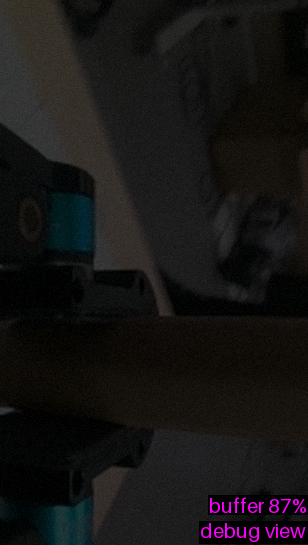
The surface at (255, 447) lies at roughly 3.61 m from the camera.
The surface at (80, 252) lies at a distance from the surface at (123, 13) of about 1.73 m.
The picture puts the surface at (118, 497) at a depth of 1.97 m.
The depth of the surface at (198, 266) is 2.34 m.
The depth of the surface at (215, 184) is 2.41 m.
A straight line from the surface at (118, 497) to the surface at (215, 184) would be 1.41 m long.
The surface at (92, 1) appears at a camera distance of 1.41 m.
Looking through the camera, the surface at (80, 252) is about 0.09 m away.
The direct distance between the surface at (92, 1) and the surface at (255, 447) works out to 3.06 m.
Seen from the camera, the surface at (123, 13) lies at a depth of 1.63 m.
